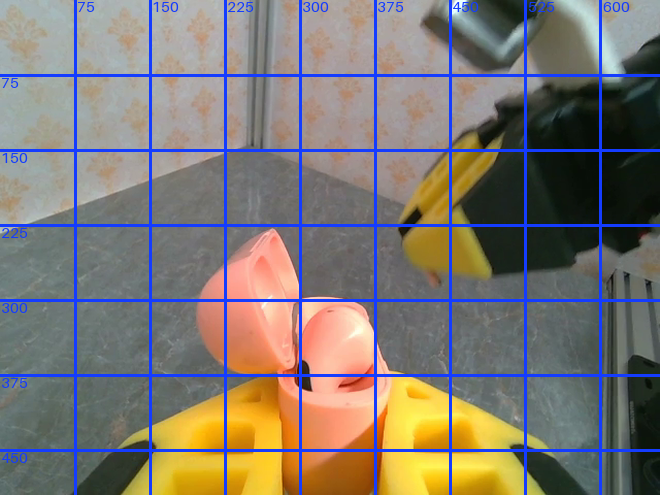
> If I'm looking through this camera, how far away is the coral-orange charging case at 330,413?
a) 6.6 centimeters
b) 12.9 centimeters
a
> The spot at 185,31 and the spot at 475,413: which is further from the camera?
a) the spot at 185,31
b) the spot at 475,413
a
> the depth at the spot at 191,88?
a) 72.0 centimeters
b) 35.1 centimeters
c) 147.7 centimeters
a
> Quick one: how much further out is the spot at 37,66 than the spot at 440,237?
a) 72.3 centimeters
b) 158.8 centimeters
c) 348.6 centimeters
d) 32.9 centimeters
d
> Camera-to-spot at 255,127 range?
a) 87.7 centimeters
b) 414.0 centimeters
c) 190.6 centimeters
a
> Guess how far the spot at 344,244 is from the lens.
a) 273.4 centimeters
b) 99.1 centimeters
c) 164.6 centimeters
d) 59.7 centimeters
d
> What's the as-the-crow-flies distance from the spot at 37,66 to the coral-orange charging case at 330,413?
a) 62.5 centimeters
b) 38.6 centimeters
a
